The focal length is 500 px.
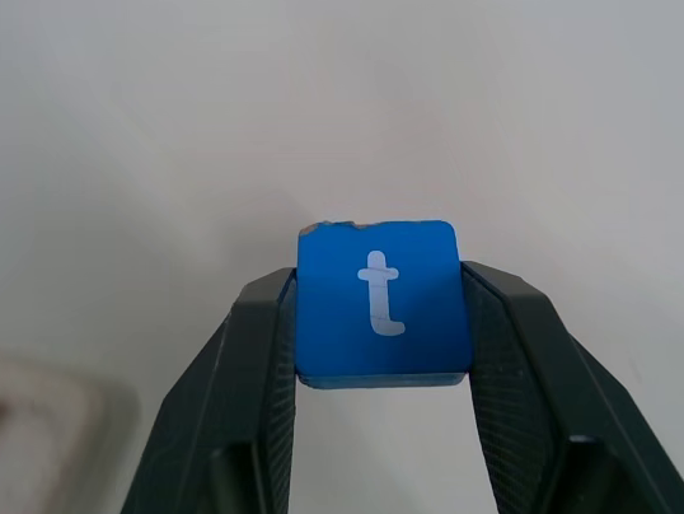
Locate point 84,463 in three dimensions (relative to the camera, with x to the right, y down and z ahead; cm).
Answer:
(-6.2, 5.0, 12.2)

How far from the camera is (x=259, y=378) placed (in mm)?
65

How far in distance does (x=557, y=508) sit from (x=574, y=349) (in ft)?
0.07

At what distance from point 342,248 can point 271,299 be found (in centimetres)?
2.4

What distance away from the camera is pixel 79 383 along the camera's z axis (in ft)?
0.43

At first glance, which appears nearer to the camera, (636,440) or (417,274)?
(636,440)

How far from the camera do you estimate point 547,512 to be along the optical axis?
63 millimetres

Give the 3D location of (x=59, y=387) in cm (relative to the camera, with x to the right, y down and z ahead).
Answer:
(-7.3, 3.4, 13.1)

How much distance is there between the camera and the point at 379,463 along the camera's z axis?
9.8 centimetres

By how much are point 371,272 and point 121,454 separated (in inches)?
3.07

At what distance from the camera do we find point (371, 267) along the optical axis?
0.10m

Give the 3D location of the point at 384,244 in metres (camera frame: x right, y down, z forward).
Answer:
(0.009, -0.003, 0.101)

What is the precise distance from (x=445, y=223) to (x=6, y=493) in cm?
12.0

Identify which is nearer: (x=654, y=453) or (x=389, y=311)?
(x=654, y=453)

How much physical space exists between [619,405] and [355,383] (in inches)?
1.77

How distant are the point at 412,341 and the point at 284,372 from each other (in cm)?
2.6

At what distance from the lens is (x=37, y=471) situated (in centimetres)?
12.2

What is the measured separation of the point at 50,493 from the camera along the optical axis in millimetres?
119

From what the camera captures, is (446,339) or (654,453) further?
(446,339)

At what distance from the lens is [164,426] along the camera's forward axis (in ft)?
0.20

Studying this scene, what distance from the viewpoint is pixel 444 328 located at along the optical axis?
91 mm
